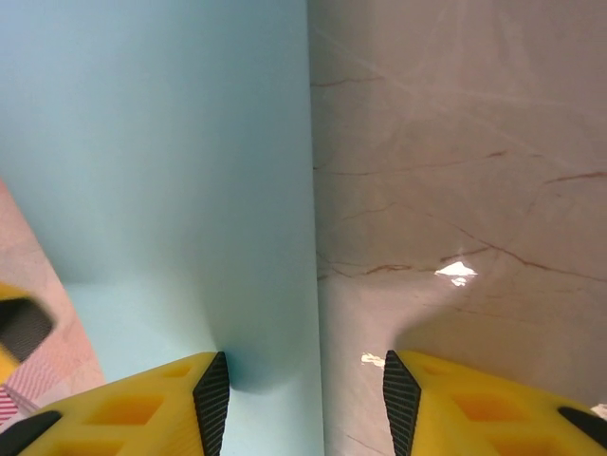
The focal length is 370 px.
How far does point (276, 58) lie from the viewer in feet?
0.22

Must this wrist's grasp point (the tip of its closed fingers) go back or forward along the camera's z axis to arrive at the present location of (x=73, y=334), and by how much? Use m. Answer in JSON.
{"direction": "forward", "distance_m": 0.152}

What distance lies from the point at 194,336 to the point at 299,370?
0.103ft

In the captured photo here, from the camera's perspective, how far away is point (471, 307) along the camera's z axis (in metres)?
0.08

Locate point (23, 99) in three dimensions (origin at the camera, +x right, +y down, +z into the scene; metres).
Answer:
(-0.072, -0.034, 0.096)

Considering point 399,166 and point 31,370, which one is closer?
point 399,166

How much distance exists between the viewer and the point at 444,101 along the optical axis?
0.06 metres

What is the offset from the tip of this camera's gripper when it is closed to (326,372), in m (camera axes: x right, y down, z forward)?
(0.007, 0.008, 0.020)

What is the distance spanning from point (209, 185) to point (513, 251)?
0.206 ft

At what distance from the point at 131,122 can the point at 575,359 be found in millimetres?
104

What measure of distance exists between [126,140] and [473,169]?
0.08 m

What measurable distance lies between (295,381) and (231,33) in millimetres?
90

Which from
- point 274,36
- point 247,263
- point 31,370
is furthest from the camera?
point 31,370

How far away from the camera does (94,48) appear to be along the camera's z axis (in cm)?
8.0

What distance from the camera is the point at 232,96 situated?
7.1 centimetres

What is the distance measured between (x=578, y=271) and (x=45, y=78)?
0.12m

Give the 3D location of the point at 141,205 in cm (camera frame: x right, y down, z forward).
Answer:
(-4.0, -0.6, 9.6)

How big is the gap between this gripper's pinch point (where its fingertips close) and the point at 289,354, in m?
0.01

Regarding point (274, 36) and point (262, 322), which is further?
point (262, 322)

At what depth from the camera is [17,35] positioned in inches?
3.36

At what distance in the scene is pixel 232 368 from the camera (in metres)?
0.11

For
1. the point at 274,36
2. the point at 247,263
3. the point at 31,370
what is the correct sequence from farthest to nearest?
the point at 31,370
the point at 247,263
the point at 274,36

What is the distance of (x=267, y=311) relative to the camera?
96 millimetres

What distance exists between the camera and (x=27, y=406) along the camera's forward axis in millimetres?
564

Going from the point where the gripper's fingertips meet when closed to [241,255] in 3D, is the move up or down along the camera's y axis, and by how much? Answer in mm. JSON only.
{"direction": "up", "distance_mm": 29}

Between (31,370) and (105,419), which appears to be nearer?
(105,419)

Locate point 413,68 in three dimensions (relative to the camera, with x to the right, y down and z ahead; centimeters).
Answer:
(1.9, -2.7, 6.2)
